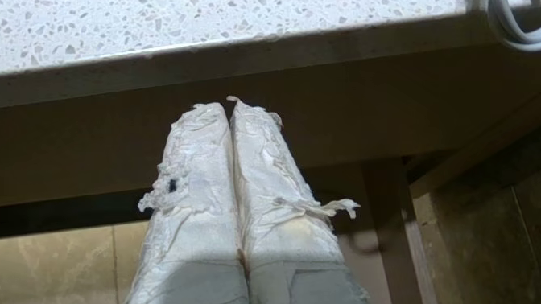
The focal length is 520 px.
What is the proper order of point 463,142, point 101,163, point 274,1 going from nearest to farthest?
point 274,1, point 101,163, point 463,142

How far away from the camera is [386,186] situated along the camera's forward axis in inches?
29.80

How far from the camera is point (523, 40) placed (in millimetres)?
257

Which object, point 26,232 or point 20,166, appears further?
point 26,232

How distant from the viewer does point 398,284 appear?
74.6 cm

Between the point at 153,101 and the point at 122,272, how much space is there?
57.8cm

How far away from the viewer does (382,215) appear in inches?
30.39

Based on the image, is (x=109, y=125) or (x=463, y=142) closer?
(x=109, y=125)

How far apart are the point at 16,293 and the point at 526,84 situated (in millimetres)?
754

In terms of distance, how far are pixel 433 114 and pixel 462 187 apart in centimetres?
33.4

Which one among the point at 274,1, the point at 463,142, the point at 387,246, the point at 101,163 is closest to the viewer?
the point at 274,1

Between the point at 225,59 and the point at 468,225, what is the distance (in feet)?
2.009

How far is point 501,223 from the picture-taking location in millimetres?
696

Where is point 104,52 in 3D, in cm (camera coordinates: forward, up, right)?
(23.9, 4.8, -8.0)

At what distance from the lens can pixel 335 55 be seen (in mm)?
281

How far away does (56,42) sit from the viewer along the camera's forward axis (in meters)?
0.238

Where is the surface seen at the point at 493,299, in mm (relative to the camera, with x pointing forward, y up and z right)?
(738, -195, 289)

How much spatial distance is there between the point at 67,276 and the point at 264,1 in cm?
69.4

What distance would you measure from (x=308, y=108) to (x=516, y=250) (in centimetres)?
42.0

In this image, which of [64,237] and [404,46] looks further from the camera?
[64,237]

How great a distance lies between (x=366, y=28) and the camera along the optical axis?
26.4 centimetres

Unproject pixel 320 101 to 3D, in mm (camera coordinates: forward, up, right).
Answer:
(381, 36, 34)

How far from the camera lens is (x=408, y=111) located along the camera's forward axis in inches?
17.69
